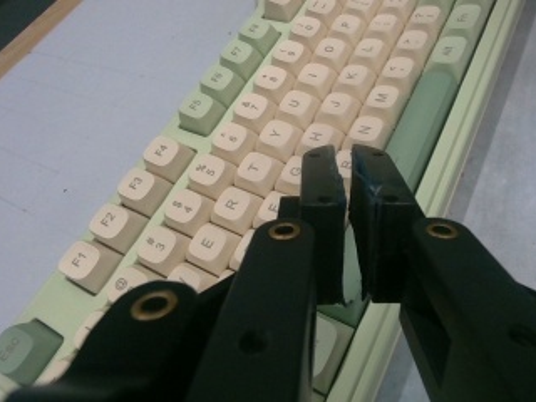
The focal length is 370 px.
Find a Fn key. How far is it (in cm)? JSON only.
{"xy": [24, 349], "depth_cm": 13.4}
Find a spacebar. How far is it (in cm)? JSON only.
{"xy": [411, 146], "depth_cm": 14.8}
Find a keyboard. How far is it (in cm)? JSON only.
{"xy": [342, 72], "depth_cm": 17.6}
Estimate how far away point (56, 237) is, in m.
0.210
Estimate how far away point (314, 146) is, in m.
0.157
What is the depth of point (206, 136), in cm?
17.8
